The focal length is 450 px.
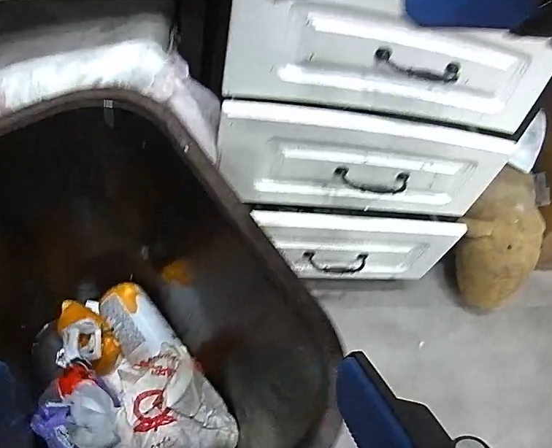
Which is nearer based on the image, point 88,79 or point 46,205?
point 46,205

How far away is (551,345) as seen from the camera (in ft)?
2.929

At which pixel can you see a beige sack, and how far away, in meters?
(499, 252), 0.793 meters

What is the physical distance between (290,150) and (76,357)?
34.9cm

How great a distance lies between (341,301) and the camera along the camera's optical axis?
0.843 m

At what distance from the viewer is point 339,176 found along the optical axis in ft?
1.956

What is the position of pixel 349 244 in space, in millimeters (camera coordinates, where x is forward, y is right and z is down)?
(707, 117, 32)

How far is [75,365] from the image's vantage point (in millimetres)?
378

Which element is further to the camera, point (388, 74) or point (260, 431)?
point (388, 74)

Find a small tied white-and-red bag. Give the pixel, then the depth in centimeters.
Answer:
[79,407], 33.0 centimeters

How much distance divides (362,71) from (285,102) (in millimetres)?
98

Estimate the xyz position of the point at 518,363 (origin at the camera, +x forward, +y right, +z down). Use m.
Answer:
(0.848, 0.547, 0.290)

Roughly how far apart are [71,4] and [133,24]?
0.122 m

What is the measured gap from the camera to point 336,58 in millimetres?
465

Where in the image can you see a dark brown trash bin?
(293, 310)

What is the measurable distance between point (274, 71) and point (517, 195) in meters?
0.593

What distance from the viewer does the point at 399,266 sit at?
785 millimetres

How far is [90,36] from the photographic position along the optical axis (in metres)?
0.434

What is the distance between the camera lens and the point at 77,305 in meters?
0.465

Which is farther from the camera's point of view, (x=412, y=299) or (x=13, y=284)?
(x=412, y=299)
